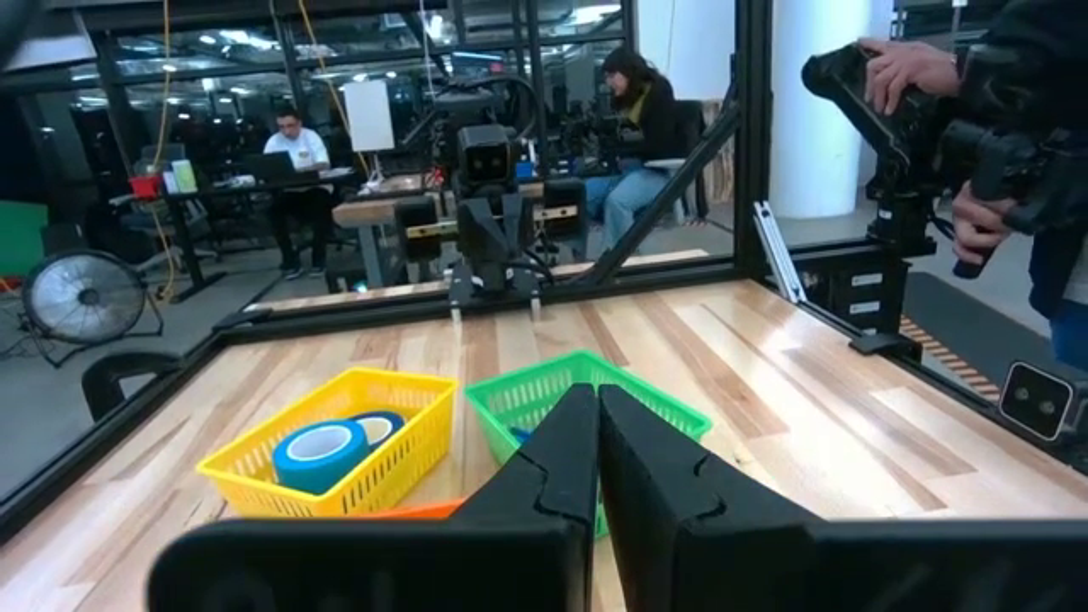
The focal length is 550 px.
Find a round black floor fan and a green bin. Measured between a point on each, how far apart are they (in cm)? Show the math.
Round black floor fan: at (85, 291), depth: about 314.5 cm
Green bin: at (512, 398), depth: about 43.6 cm
Gap in the image plane: about 264.7 cm
Depth gap = 314.5 - 43.6 = 270.9 cm
Straight-line distance = sqrt(gap in the image plane^2 + depth gap^2) = sqrt(264.7^2 + 270.9^2) = 378.8 cm
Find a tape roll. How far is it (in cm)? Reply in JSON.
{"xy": [318, 453], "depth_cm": 36.3}
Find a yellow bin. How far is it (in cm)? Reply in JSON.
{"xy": [364, 390], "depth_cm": 46.9}
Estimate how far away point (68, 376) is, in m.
2.94
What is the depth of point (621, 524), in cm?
8.4
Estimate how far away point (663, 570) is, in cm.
6.5
